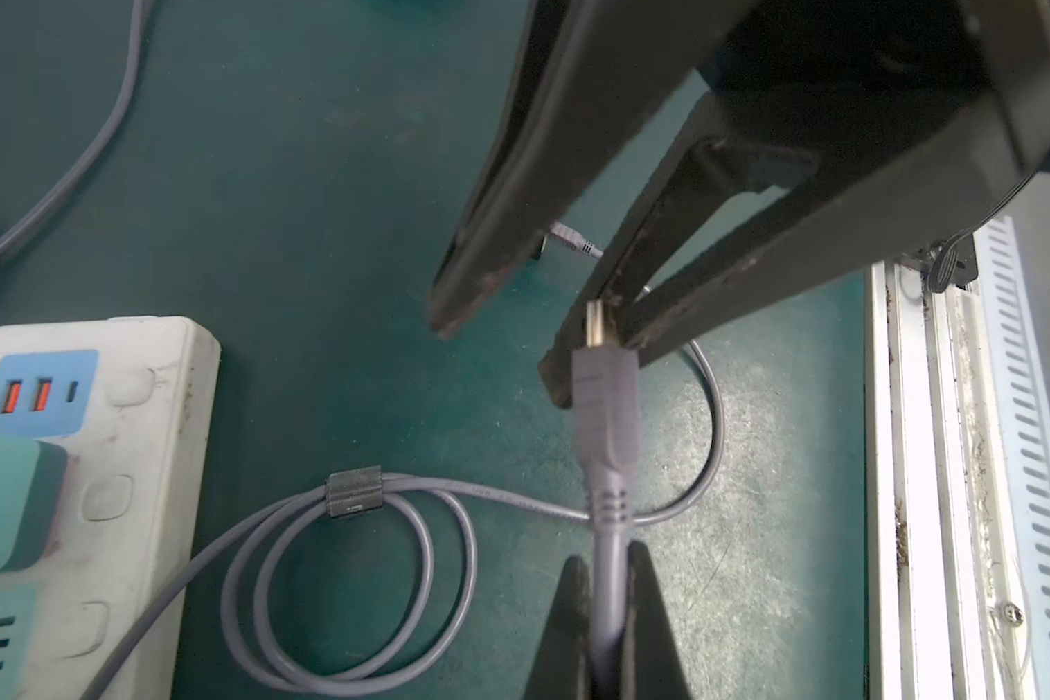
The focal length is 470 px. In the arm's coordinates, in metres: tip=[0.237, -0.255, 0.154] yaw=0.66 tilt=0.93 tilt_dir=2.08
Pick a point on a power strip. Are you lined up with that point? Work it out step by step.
Power strip: at (105, 388)
Where the gripper would land, going straight down: (586, 583)
Error right in the picture ≈ -0.181 m
Error up in the picture ≈ 0.066 m
Picture right, in the arm's axes = (cos(yaw), sin(yaw)) = (cos(0.66), sin(0.66)) = (0.790, 0.613)
Picture up, in the arm's axes = (-sin(yaw), cos(yaw)) = (-0.613, 0.790)
Move = error right * picture right + error up * picture up = -0.181 * (0.790, 0.613) + 0.066 * (-0.613, 0.790) = (-0.183, -0.059) m
Goal = tip + move = (0.237, -0.255) + (-0.183, -0.059) = (0.054, -0.314) m
Distance to move = sqrt((-0.183)^2 + (-0.059)^2) = 0.192 m
Lined up (within 0.02 m)? 0.192 >= 0.02, so no
